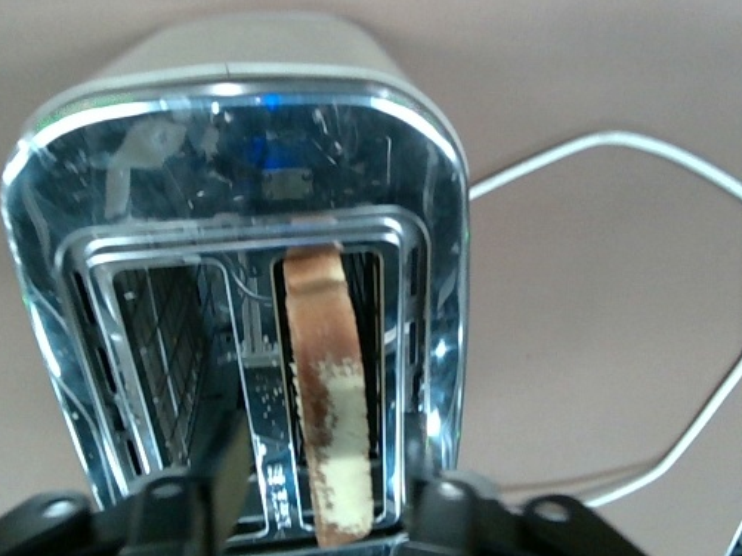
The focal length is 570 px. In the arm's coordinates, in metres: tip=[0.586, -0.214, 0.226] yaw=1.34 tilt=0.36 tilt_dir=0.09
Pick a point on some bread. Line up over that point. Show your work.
Bread: pixel (324, 337)
Spot straight below the gripper: (324, 406)
Gap right in the picture ≈ 0.001 m
Gap up in the picture ≈ 0.021 m
Picture right, in the arm's axes = (cos(yaw), sin(yaw)) = (cos(1.34), sin(1.34)) = (0.229, 0.973)
Picture up, in the arm's axes = (-sin(yaw), cos(yaw)) = (-0.973, 0.229)
Move = gap right × picture right + gap up × picture up = 0.001 × (0.229, 0.973) + 0.021 × (-0.973, 0.229) = (-0.020, 0.006) m
Target = tip + move = (0.586, -0.214) + (-0.020, 0.006) = (0.566, -0.208) m
Length of the move = √((-0.020)² + 0.006²) = 0.021 m
Lined up before moving (within 0.02 m)? 0.021 ≥ 0.02, so no
